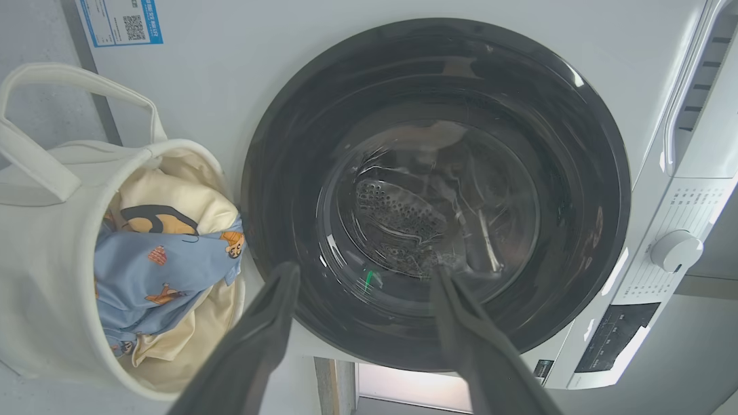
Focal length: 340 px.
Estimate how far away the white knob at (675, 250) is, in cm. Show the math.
Physical size ≈ 5.7 cm
Endpoints: (662, 269), (689, 232)
Size in pixels = √((689 − 662)² + (269 − 232)²) = 46 px
Distance from the camera = focal length × physical size ÷ size in pixels = 340 × 5.7 ÷ 46 = 42.1 cm
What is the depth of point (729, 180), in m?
0.388
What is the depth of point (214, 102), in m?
0.436
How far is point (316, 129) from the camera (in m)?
0.406
